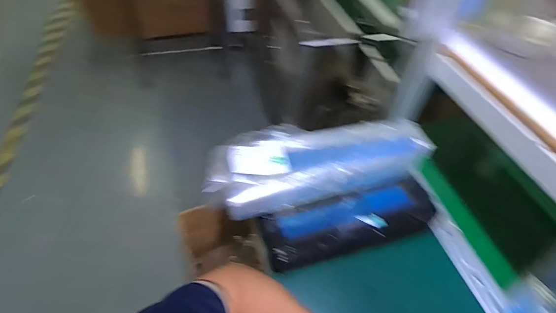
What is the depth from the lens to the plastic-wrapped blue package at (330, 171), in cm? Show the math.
Edge pixels: (203, 188), (425, 134)
Real span parallel to the image plane ≈ 36.9 cm
Span in pixels = √((425 - 203)² + (188 - 134)²) = 228 px
Focal length ≈ 310 px
Depth = focal length · real span / span in pixels = 310 · 36.9 / 228 = 50.2 cm
